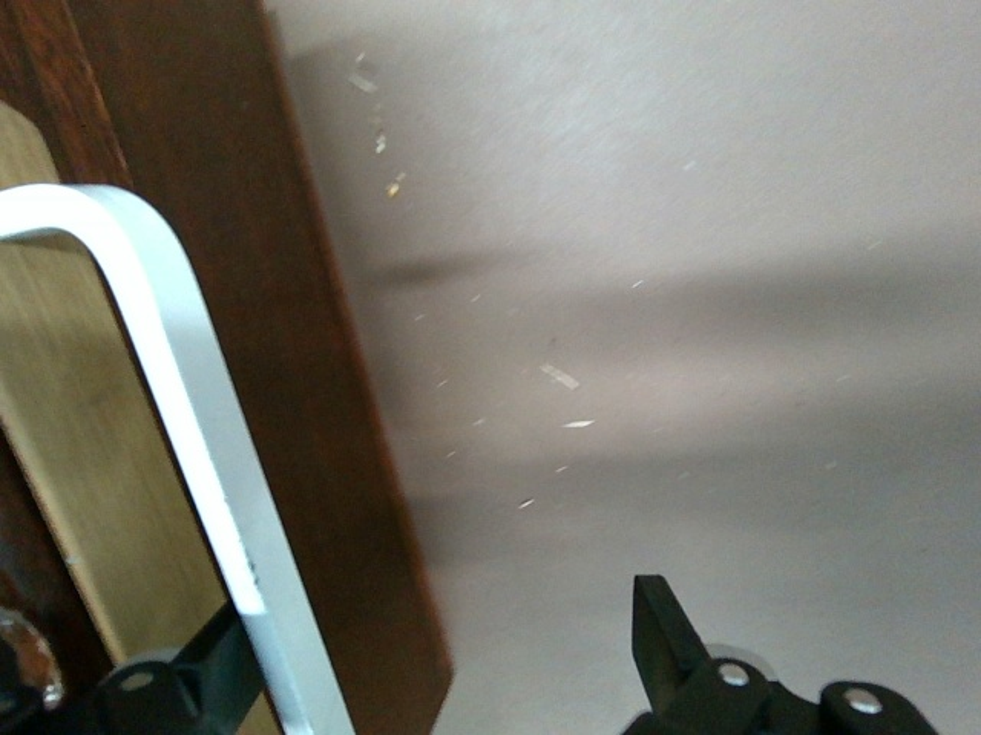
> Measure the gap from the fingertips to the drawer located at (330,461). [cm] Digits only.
9.3
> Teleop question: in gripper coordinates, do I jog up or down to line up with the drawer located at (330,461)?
up
